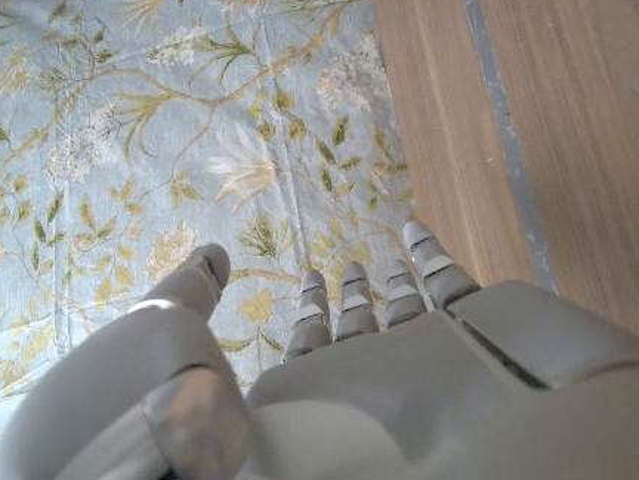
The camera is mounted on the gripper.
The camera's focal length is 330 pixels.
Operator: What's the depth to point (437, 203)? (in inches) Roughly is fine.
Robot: 15in or so.
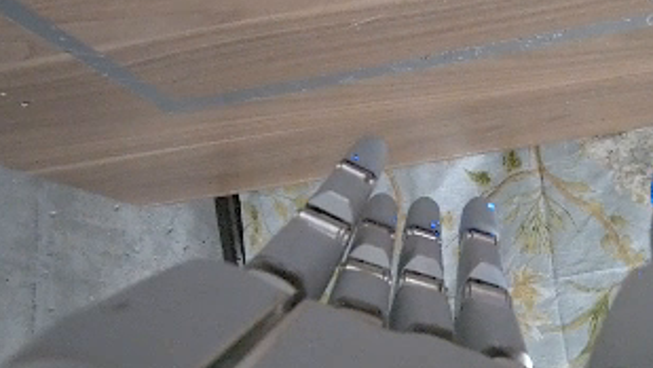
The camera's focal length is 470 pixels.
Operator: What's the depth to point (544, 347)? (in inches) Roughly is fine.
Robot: 21in or so.
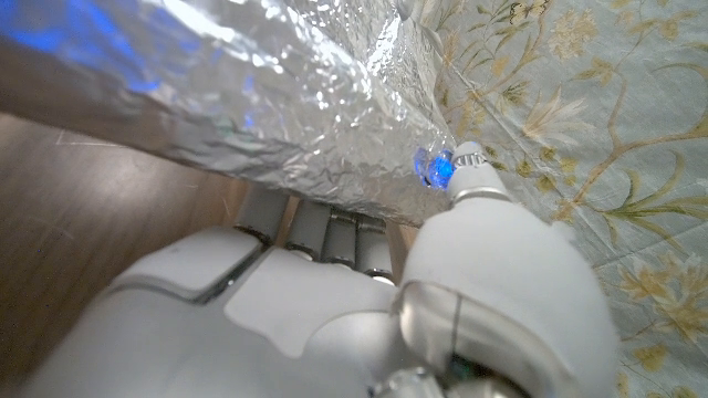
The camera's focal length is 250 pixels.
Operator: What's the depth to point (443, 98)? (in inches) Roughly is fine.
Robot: 27in or so.
